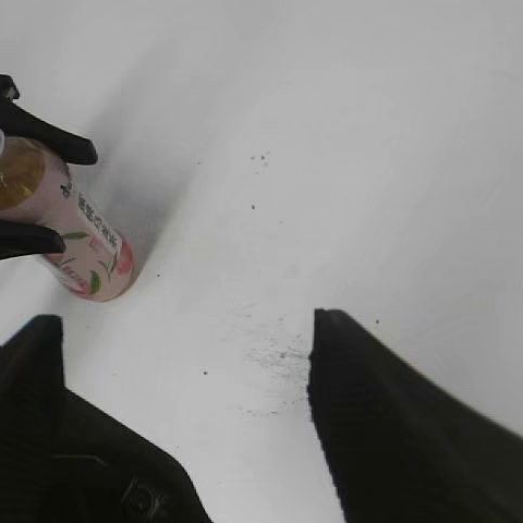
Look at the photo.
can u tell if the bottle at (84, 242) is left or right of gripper left
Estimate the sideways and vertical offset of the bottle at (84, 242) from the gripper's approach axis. 6.8 cm left, 8.2 cm down
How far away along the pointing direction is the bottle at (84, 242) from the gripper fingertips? 24.2 cm
